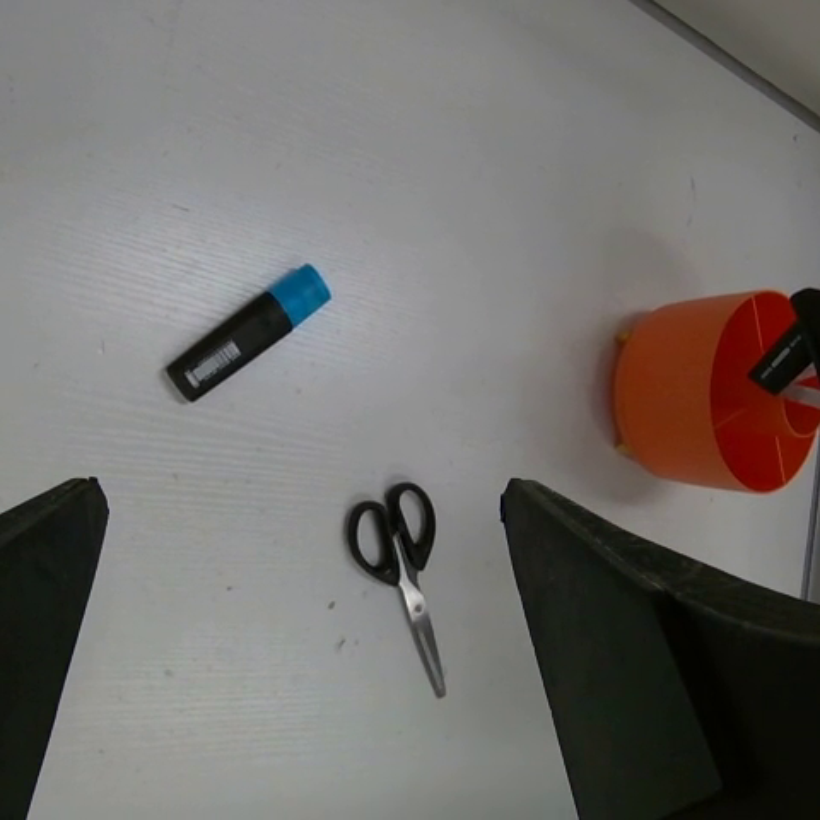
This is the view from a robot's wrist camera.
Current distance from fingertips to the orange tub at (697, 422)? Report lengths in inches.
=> 15.8 in.
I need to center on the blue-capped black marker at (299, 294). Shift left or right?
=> Left.
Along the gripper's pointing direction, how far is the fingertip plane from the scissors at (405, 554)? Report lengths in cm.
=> 12.7 cm.
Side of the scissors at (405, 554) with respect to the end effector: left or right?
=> Right.
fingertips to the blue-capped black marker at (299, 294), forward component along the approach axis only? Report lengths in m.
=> 0.217 m.
